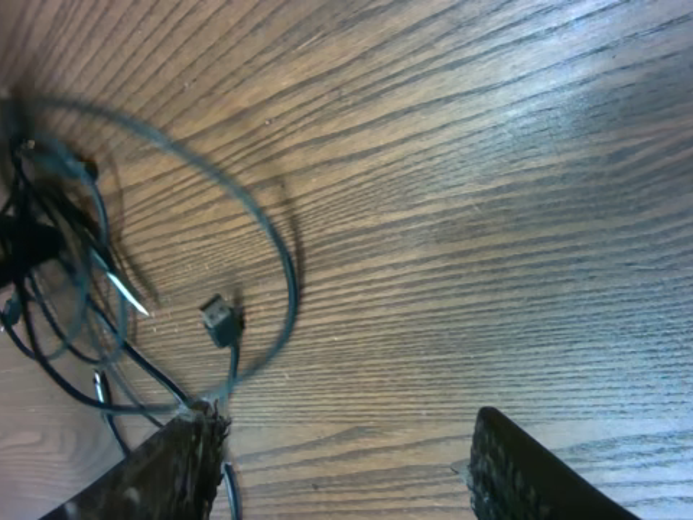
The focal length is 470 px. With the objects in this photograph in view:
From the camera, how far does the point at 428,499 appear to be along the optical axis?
21.9 centimetres

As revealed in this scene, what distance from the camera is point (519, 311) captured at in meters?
0.167

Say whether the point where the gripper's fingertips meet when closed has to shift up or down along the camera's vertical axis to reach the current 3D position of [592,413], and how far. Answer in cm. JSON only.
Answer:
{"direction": "down", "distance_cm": 2.1}

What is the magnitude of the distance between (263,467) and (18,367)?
0.273m

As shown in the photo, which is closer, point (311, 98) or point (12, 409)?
point (311, 98)

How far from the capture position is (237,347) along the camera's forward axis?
252mm

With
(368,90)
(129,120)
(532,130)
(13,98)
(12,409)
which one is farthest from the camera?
(12,409)

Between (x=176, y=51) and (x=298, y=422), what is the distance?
0.189 m

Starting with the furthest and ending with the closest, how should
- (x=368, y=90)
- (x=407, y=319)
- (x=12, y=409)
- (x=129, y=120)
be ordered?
(x=12, y=409) → (x=129, y=120) → (x=407, y=319) → (x=368, y=90)

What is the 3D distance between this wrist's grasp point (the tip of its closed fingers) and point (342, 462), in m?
0.161

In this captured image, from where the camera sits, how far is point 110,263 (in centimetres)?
28.5

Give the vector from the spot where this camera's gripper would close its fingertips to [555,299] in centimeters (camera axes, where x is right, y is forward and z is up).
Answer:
(7.0, 6.5, 2.1)

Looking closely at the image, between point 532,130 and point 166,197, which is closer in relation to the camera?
point 532,130

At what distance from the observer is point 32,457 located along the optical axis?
463mm

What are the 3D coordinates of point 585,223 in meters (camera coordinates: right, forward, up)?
(0.076, 0.147, 0.012)

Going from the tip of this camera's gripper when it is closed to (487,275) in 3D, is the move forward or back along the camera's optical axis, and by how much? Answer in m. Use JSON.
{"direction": "forward", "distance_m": 0.074}

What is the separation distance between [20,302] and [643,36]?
0.420 metres

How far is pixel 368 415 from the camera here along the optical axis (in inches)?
8.69

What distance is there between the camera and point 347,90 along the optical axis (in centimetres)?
17.3

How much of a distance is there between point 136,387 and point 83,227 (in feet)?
0.370

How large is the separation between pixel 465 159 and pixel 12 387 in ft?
1.522

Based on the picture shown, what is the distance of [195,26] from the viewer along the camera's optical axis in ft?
0.648

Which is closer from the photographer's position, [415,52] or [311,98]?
[415,52]

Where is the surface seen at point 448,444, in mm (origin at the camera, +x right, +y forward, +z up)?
(44, 203, -80)

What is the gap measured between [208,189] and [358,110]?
0.090 metres

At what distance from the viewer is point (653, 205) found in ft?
0.447

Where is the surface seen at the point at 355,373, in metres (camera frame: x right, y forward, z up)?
(0.004, 0.216, -0.052)
